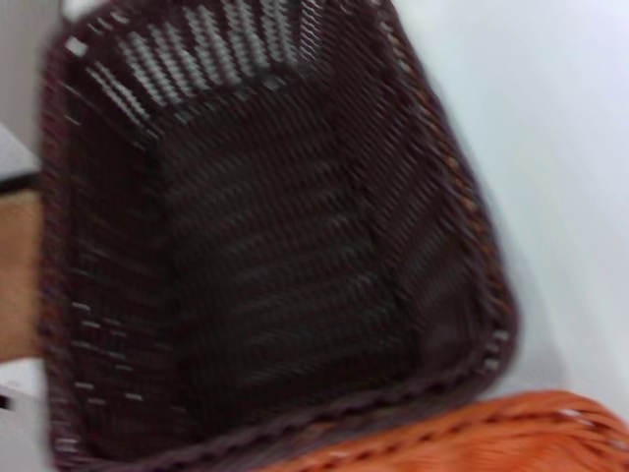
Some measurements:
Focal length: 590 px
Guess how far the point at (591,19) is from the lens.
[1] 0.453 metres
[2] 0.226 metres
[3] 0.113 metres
1
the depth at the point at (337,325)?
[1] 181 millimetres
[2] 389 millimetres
2
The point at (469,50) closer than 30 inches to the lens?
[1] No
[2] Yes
2
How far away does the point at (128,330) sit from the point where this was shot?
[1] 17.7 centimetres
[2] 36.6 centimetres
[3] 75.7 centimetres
2
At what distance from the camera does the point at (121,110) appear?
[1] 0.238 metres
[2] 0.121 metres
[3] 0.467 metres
3
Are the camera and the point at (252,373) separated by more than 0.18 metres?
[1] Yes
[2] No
1
